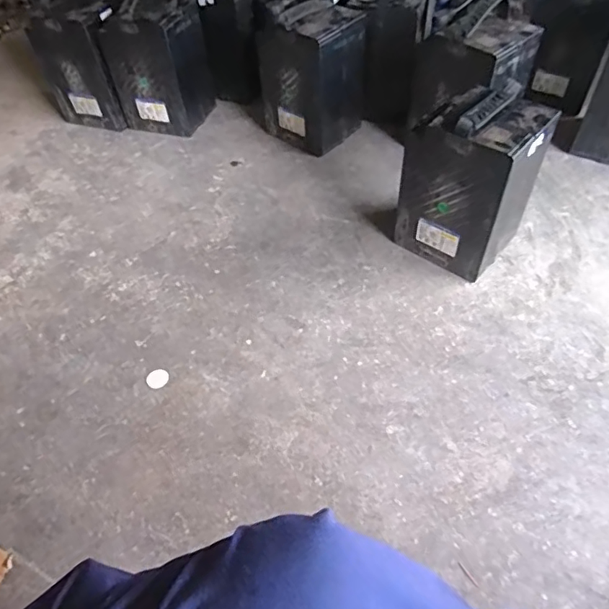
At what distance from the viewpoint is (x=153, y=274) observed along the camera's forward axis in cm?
94.3

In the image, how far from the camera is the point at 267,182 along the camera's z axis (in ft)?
3.61

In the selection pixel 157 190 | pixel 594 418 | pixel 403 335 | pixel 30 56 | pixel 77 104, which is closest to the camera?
pixel 594 418

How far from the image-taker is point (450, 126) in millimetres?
735

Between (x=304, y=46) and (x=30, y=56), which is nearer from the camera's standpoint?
(x=304, y=46)

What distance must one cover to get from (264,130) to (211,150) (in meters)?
0.14

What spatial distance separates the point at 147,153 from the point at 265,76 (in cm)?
33.8

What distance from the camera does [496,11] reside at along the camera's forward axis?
95.6 centimetres

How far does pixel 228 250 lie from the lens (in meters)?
0.97

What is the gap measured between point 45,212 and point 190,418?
24.89 inches

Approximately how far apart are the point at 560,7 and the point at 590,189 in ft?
1.30

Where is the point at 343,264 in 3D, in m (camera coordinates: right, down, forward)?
(0.073, -0.074, 0.935)

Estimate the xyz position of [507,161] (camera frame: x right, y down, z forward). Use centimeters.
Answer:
(28.4, -20.0, 70.2)

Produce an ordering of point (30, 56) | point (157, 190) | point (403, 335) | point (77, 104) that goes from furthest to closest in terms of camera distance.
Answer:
point (30, 56)
point (77, 104)
point (157, 190)
point (403, 335)

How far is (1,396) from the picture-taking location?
78.7cm

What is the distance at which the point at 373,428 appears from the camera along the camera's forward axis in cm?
72.5

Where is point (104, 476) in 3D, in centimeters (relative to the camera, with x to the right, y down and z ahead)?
(-28.1, 24.1, 70.5)

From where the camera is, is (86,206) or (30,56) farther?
(30,56)

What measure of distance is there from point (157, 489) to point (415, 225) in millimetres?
600

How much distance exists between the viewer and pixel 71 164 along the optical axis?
1163 mm

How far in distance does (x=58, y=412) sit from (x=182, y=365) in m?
0.20

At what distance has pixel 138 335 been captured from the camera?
2.803ft
